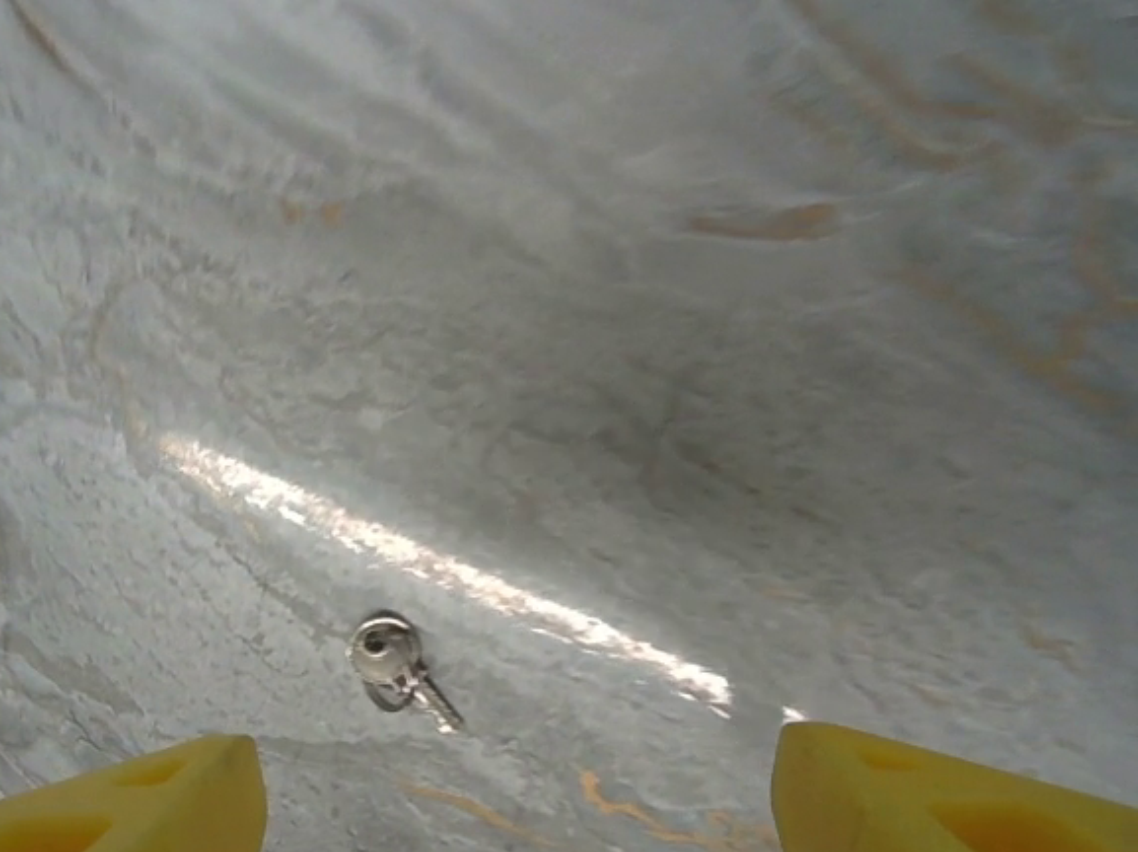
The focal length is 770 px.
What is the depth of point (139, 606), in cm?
16.8
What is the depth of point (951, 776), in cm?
7.5
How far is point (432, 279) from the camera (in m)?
0.14
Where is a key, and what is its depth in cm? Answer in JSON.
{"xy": [385, 651], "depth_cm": 15.7}
